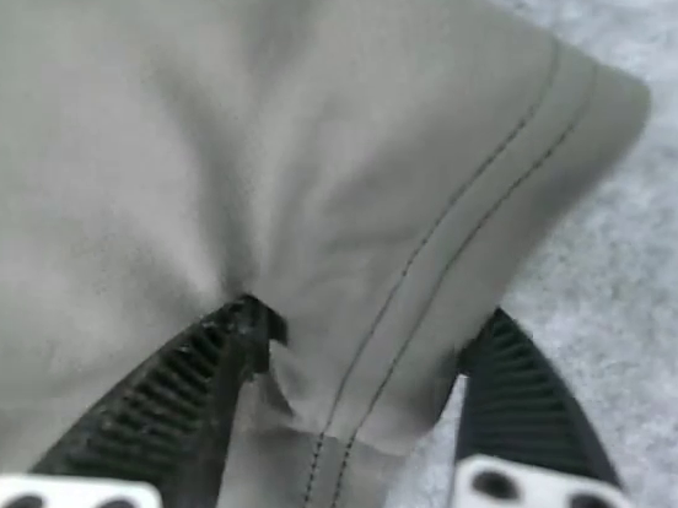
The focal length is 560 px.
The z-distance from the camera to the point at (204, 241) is 11.8 cm.
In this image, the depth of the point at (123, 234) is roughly 11.8 cm.
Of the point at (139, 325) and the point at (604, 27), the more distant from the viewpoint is the point at (139, 325).
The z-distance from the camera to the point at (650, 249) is 11.8 cm.
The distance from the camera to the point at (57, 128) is 10.7 cm.
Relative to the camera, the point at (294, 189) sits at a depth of 11.1 cm.
